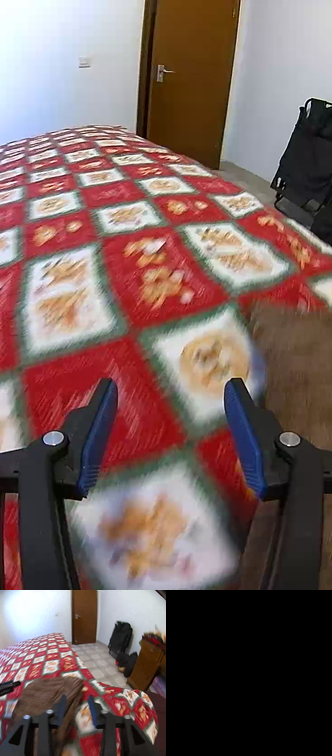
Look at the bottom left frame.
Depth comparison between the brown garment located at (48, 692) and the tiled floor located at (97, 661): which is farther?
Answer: The tiled floor.
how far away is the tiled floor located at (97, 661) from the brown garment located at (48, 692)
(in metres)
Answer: 1.491m.
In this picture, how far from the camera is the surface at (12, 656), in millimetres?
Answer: 517mm.
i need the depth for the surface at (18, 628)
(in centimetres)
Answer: 135.9cm.
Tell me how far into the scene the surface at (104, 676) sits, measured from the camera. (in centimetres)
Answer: 123.9cm.
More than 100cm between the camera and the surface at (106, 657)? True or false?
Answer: True.
